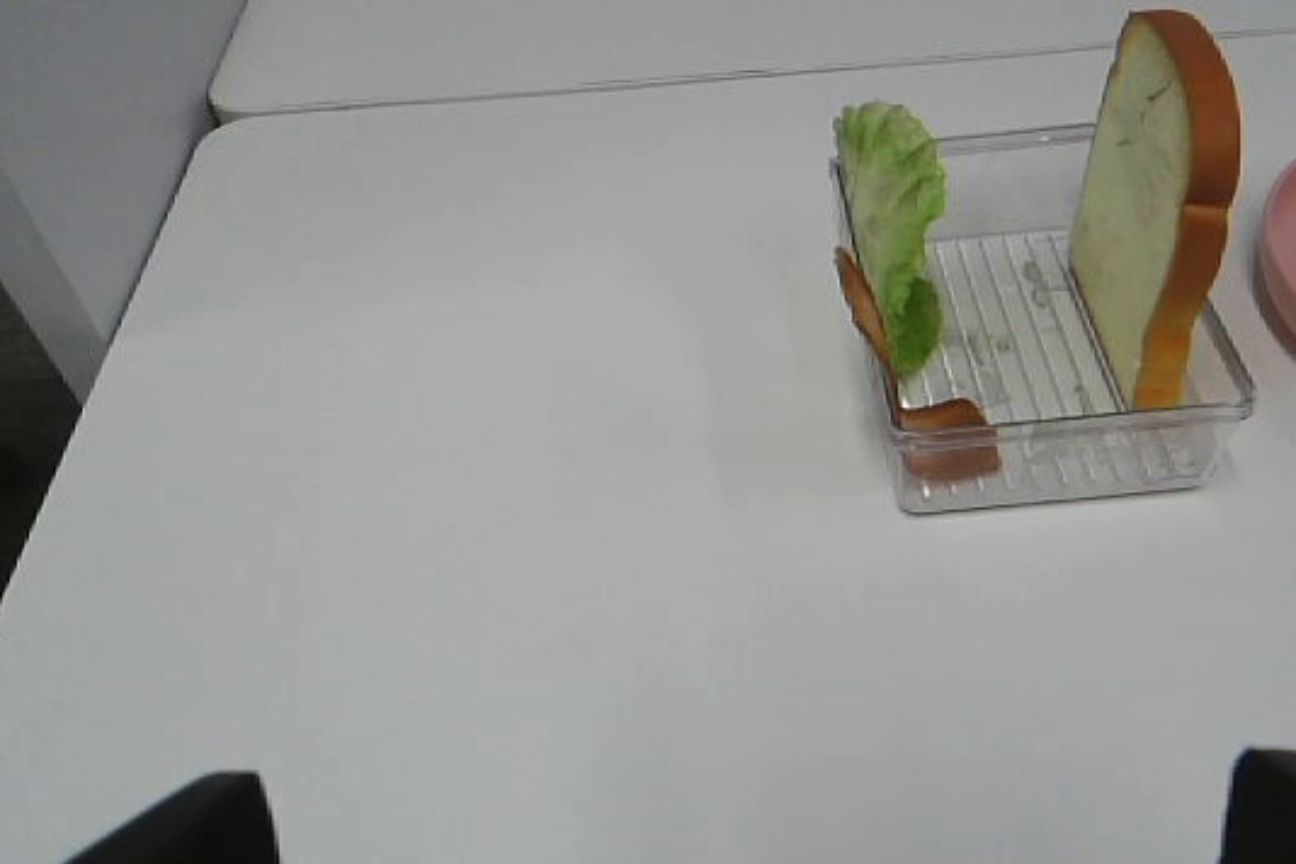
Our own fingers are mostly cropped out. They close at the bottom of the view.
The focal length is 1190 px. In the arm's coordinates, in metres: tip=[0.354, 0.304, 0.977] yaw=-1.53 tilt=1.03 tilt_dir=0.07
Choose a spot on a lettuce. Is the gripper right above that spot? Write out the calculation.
Lettuce: pixel (896, 180)
Spot straight below the gripper: below the picture
Gap right in the picture ≈ 0.060 m
Gap up in the picture ≈ 0.358 m
Picture right, in the arm's axes = (cos(yaw), sin(yaw)) = (cos(-1.53), sin(-1.53)) = (0.041, -0.999)
Picture up, in the arm's axes = (-sin(yaw), cos(yaw)) = (0.999, 0.041)
Move = gap right · picture right + gap up · picture up = 0.060 · (0.041, -0.999) + 0.358 · (0.999, 0.041) = (0.360, -0.045) m
New position = tip + move = (0.354, 0.304) + (0.360, -0.045) = (0.714, 0.259) m
Length of the move = √(0.360² + (-0.045)²) = 0.363 m
Lined up (within 0.02 m)? 0.363 ≥ 0.02, so no
